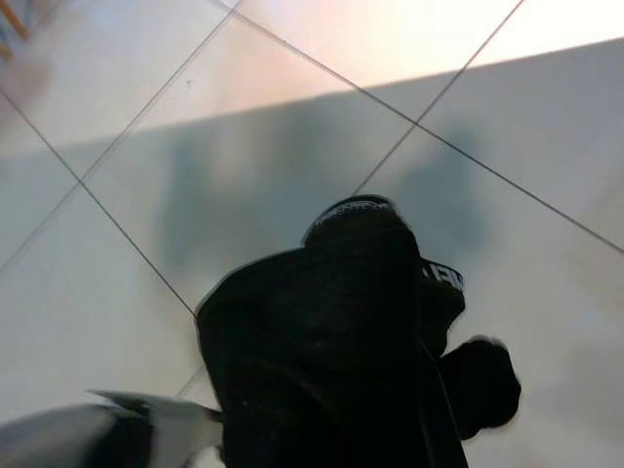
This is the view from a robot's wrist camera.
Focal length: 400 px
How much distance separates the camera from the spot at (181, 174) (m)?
0.920 meters
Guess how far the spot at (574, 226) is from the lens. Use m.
0.638 meters
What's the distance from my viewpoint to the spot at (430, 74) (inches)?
31.7 inches
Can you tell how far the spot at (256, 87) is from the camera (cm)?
93.3 centimeters
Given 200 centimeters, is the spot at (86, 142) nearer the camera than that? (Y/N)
Y
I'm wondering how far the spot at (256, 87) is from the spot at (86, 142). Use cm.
49.3 centimeters
